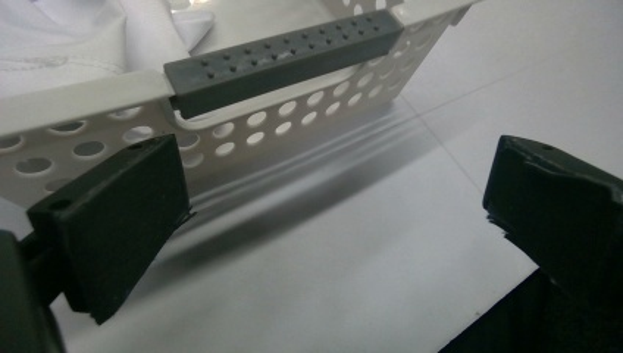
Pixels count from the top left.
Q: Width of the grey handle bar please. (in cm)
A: 1.4
